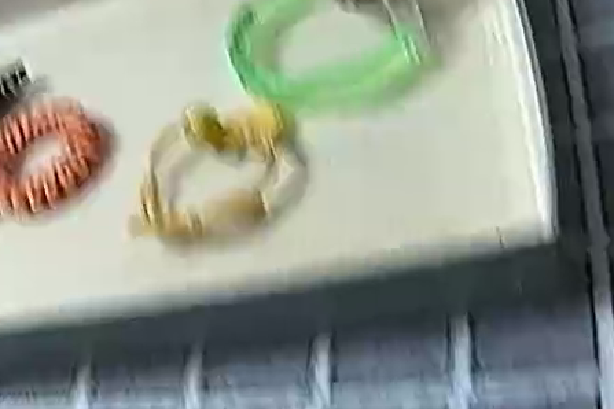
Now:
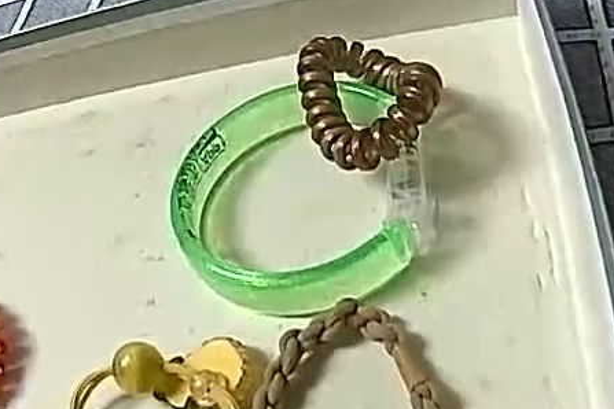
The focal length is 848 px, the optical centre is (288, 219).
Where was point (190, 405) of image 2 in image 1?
[240, 151]
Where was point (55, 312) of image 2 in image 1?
[138, 115]
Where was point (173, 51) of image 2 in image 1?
out of view
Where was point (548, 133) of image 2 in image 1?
out of view
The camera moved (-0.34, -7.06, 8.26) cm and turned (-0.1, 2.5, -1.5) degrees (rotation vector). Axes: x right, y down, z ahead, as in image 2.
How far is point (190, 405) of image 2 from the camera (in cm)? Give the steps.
Same point in image 1: (240, 151)
Lens distortion: small
Corrected for the turn = (240, 151) rotated by (0.1, -2.5, 1.5) degrees = (205, 148)
Disparity in y = 148 − 405 = -257 px
Pixels from centre = 148 − 219 = -71 px
Depth = (focal length × move down − pixels from centre × move ahead) / disparity = (848 × (-7.06) − (-71) × 8.26) / (-257) = (-5986.88 − (-586.46)) / (-257) = -5400.42 / (-257) = 21.0 cm
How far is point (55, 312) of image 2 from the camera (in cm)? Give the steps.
Same point in image 1: (138, 115)
Lens distortion: too large to triangulate
Estimated depth ≈ 24.1 cm
